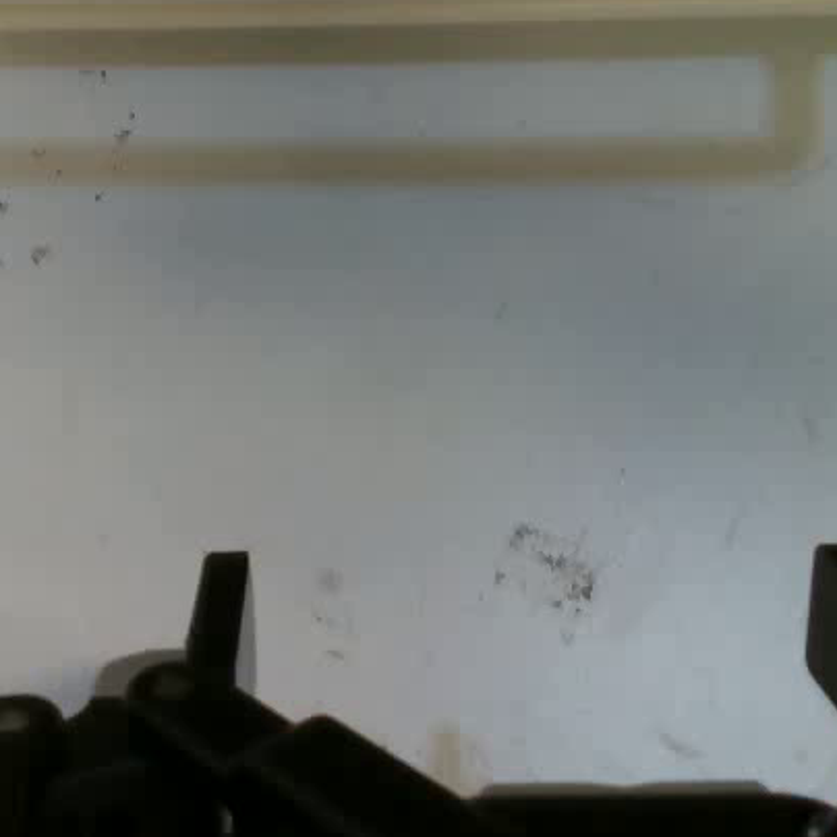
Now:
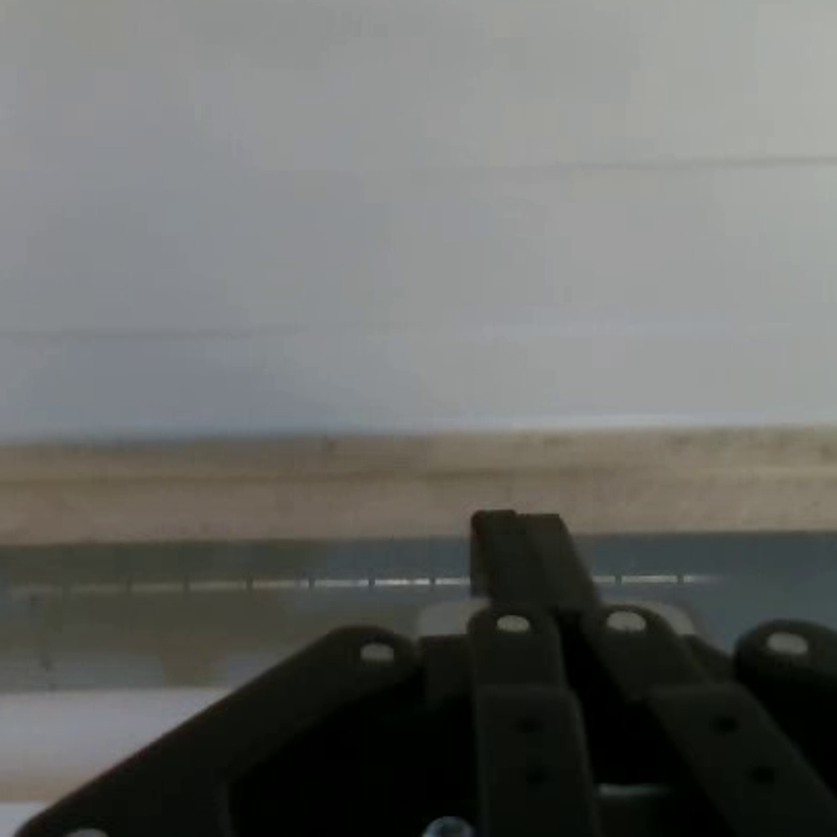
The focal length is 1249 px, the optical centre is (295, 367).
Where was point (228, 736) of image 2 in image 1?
on the gripper
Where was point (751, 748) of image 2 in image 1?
on the gripper
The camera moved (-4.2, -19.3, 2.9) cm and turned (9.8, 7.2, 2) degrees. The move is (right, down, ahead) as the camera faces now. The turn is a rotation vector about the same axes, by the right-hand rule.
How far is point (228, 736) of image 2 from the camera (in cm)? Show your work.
Same point in image 1: it moves with the camera, so can't triangulate
Depth by eye: about 11.8 cm
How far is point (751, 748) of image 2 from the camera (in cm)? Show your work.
Same point in image 1: it moves with the camera, so can't triangulate
Depth by eye: about 10.7 cm
